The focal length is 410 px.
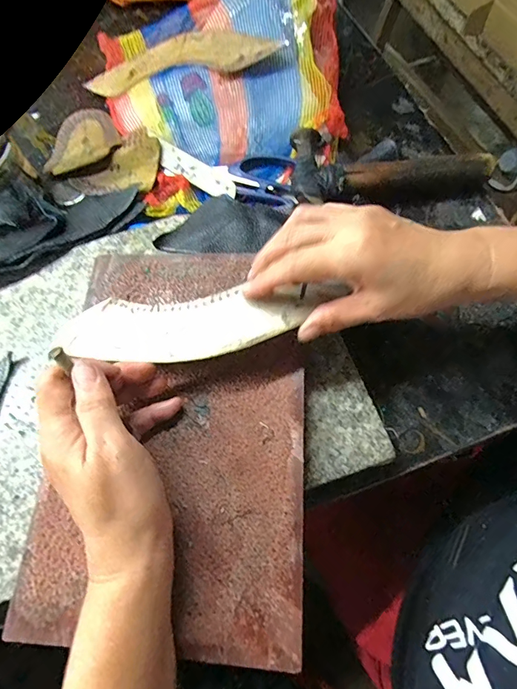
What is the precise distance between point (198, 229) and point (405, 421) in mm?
245

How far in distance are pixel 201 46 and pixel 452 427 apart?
0.455 metres

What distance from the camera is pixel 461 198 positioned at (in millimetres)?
387

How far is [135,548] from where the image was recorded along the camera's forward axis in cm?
21.0

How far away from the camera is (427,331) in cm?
33.9

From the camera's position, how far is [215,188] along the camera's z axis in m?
0.403

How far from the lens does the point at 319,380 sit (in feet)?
1.032

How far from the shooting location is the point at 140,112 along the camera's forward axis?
17.21 inches

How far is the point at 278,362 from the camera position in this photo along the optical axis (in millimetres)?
301

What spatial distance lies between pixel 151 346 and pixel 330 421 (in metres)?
0.141

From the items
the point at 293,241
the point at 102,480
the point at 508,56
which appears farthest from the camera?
the point at 508,56

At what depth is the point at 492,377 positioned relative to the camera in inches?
12.65

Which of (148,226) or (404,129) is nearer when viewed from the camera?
(148,226)

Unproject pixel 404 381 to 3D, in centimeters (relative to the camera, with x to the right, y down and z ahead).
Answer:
(11.7, 2.9, 32.6)

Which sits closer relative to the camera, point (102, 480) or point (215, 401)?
point (102, 480)

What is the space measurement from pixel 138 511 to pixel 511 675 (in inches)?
8.33

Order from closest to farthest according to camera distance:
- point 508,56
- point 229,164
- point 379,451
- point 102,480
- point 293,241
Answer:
point 102,480 → point 293,241 → point 379,451 → point 229,164 → point 508,56

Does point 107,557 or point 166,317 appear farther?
point 166,317

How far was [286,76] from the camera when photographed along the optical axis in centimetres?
40.7

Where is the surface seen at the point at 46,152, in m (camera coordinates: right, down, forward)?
(-0.246, -0.223, 0.471)

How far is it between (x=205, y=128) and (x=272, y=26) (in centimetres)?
12.6

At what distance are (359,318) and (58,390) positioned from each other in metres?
0.186

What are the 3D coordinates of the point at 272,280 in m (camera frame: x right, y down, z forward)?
(0.009, -0.041, 0.264)
